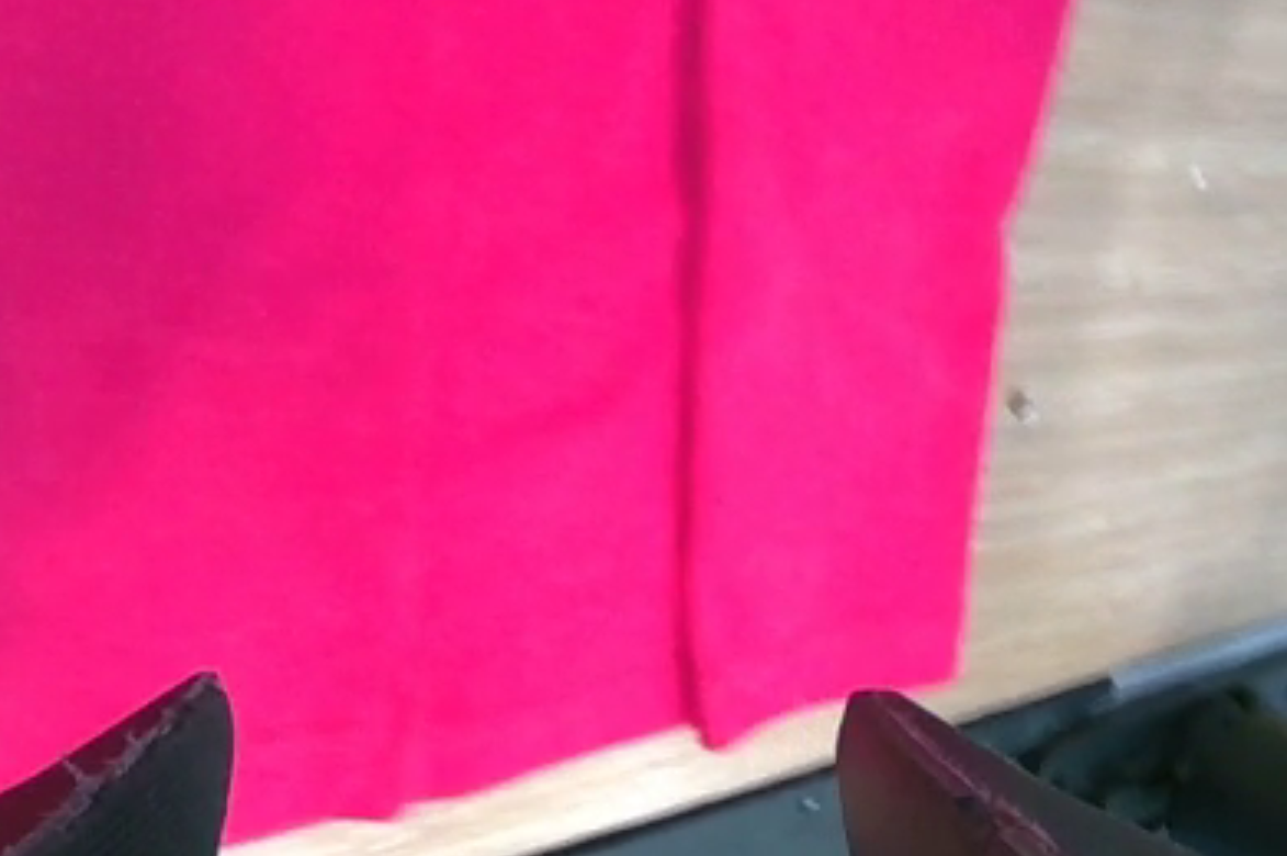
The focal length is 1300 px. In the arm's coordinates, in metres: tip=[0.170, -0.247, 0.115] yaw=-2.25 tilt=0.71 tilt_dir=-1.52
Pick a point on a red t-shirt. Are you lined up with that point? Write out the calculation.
Red t-shirt: pixel (406, 258)
Where the gripper would land if lowered straight down: (235, 464)
Offset right in the image ≈ 0.034 m
Offset up in the image ≈ 0.033 m
Image right, in the arm's axes = (cos(yaw), sin(yaw)) = (cos(-2.25), sin(-2.25)) = (-0.628, -0.778)
Image up, in the arm's axes = (-sin(yaw), cos(yaw)) = (0.778, -0.628)
Move = offset right × image right + offset up × image up = 0.034 × (-0.628, -0.778) + 0.033 × (0.778, -0.628) = (0.004, -0.047) m
Target = tip + move = (0.170, -0.247) + (0.004, -0.047) = (0.174, -0.294) m
Length of the move = √(0.004² + (-0.047)²) = 0.047 m
Lined up (within 0.02 m)? 0.047 ≥ 0.02, so no
